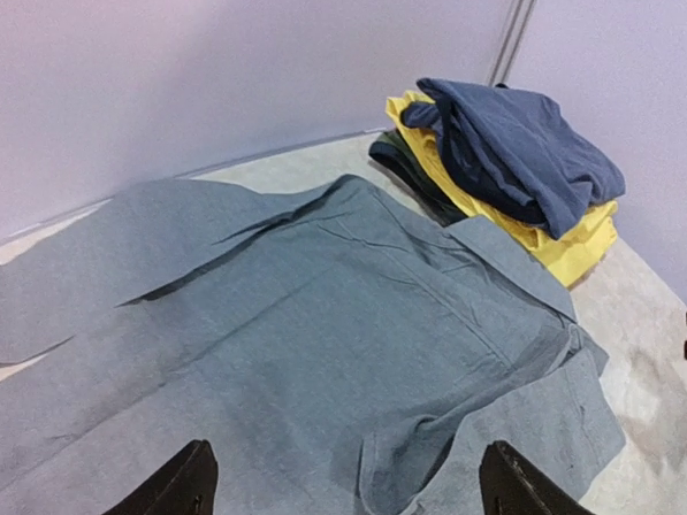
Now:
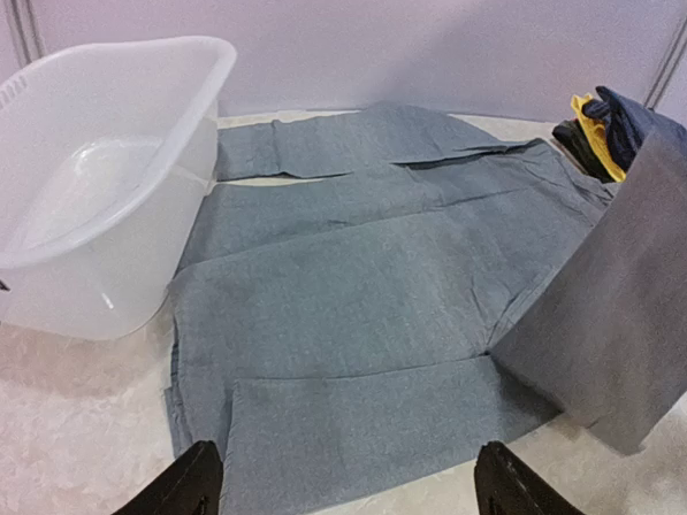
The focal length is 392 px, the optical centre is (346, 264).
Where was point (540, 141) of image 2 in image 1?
[347, 178]
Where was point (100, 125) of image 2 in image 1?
out of view
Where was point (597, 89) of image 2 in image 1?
[419, 83]
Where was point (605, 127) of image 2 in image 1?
[437, 139]
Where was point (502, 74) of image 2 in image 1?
[282, 92]
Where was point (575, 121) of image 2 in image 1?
[397, 132]
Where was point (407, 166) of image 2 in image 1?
[144, 299]
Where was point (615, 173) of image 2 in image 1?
[462, 201]
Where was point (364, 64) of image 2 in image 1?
[80, 148]
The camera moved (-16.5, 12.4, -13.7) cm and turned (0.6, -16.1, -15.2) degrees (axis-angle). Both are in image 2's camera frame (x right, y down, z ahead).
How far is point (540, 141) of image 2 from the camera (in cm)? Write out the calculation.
Same point in image 1: (347, 178)
Lens distortion: too large to triangulate
Estimated depth ≈ 55.9 cm
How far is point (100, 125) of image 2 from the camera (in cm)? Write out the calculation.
Same point in image 1: out of view, so can't triangulate
Estimated depth ≈ 43.3 cm
